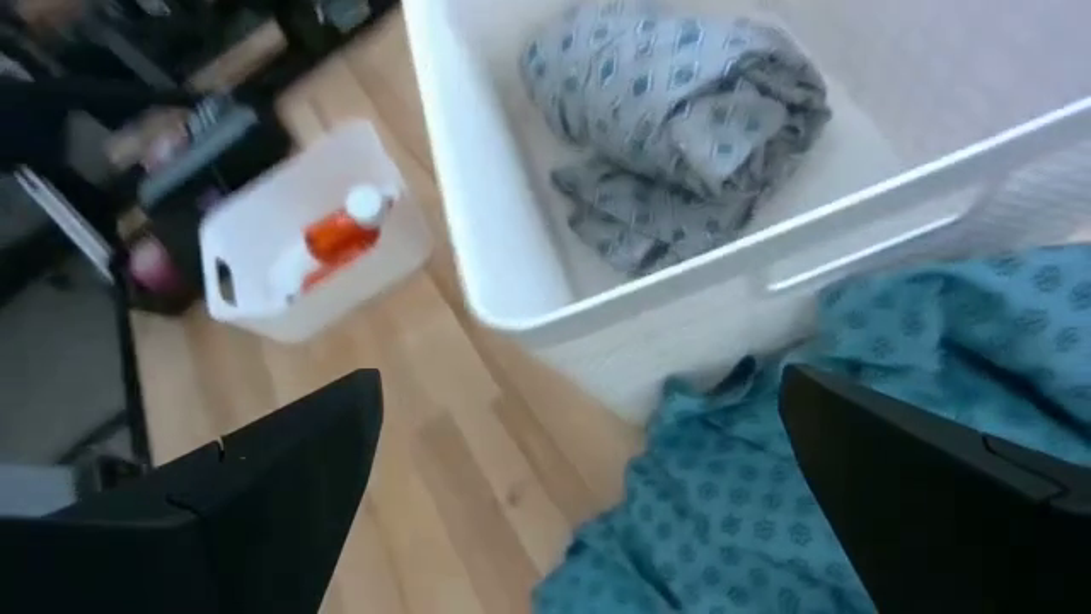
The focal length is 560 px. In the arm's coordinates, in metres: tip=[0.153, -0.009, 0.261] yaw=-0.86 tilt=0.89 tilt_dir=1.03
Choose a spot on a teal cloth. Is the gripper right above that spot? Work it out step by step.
Teal cloth: at (750, 481)
Spot straight below the gripper: (709, 516)
Offset right in the image ~ 0.021 m
Offset up in the image ~ 0.015 m
Image right, in the arm's axes = (cos(yaw), sin(yaw)) = (cos(-0.86), sin(-0.86)) = (0.652, -0.758)
Image up, in the arm's axes = (-sin(yaw), cos(yaw)) = (0.758, 0.652)
Move = offset right * image right + offset up * image up = 0.021 * (0.652, -0.758) + 0.015 * (0.758, 0.652) = (0.025, -0.006) m
New position = tip + move = (0.153, -0.009) + (0.025, -0.006) = (0.178, -0.015) m
Length of the move = sqrt(0.025**2 + (-0.006)**2) = 0.026 m
Lined up (within 0.02 m)? 0.026 >= 0.02, so no
